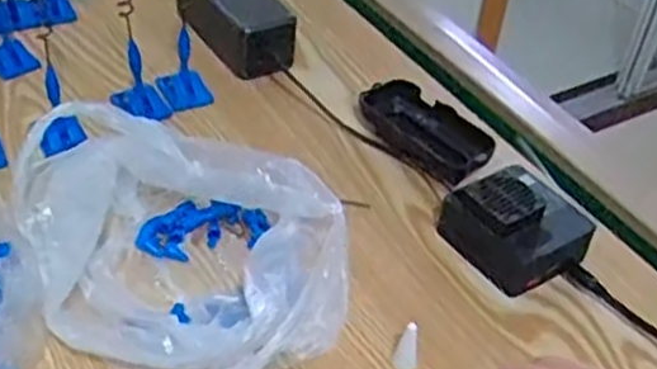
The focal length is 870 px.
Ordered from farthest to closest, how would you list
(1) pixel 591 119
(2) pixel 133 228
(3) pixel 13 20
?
(1) pixel 591 119 → (3) pixel 13 20 → (2) pixel 133 228

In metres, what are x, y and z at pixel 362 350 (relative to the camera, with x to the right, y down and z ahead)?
(0.020, 0.100, 0.524)

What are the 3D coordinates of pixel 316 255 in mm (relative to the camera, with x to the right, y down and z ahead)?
(-7, 44, 535)

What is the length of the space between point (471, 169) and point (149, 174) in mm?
233

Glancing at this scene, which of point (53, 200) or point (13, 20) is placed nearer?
point (53, 200)

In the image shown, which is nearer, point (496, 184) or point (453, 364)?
point (453, 364)

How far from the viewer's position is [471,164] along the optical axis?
63.9 centimetres

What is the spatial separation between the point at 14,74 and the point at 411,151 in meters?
0.330

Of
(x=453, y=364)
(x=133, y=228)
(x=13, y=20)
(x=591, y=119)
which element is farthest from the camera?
(x=591, y=119)

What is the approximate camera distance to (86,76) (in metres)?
0.721

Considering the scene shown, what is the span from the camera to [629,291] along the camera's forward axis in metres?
0.581

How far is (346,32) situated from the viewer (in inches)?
31.11

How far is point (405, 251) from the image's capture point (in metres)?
0.589

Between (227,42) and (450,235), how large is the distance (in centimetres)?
26.0

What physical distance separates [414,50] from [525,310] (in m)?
0.317

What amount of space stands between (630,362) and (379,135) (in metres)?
0.251

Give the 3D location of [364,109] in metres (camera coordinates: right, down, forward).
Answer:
(0.028, -0.059, 0.689)

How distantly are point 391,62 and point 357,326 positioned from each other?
0.936ft

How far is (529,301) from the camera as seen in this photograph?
1.869ft

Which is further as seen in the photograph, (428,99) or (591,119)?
(591,119)

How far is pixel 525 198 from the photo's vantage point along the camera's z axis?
57.6 centimetres

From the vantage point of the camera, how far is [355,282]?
56.2cm

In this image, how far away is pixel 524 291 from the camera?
561 millimetres
